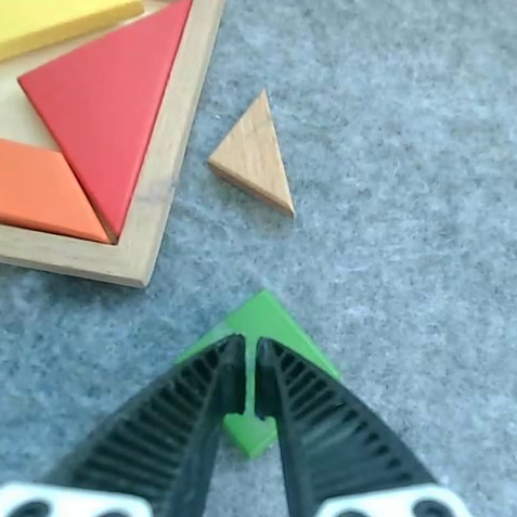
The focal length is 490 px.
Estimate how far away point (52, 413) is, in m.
0.142
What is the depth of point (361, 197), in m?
0.169
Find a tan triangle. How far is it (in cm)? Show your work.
Location: (255, 159)
Edge pixels: (211, 169), (280, 152)
Apparent size = √((280 - 211)² + (169 - 152)²) = 71 px
Physical size ≈ 2.3 cm
Distance = focal length · physical size / apparent size = 490 · 2.3 / 71 = 15.9 cm
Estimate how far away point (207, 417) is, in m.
0.096
